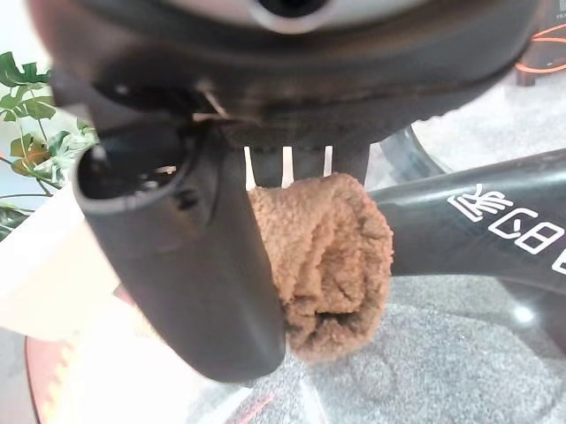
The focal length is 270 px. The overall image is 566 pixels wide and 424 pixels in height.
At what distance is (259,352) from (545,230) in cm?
15.2

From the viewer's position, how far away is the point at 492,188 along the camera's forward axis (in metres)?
0.160

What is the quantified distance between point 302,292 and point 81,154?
67 mm

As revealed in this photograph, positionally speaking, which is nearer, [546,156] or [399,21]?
[399,21]

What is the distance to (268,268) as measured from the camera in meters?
0.080

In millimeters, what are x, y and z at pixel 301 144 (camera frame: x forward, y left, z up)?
(70, -4, 20)

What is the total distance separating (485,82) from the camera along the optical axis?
0.173 feet

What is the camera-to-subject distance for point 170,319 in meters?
0.071

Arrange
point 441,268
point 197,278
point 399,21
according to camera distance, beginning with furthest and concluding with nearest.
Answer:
point 441,268, point 197,278, point 399,21

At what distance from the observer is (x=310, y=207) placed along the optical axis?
83 millimetres

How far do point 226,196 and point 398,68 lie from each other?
1.65 inches

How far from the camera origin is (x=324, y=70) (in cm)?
4.6

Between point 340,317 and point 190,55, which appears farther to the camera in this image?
point 340,317

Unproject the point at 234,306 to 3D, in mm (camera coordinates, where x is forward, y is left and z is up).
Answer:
(72, 13, -24)

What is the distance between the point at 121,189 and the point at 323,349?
76mm

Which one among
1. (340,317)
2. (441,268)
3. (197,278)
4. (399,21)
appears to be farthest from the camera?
(441,268)

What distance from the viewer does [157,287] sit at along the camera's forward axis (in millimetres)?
64

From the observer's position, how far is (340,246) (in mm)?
88

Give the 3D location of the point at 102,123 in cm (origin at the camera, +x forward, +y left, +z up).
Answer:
(5.3, 3.6, 1.9)

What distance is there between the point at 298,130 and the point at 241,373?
0.253ft

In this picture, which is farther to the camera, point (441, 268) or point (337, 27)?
point (441, 268)

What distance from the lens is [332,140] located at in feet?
0.227

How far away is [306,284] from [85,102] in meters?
0.070
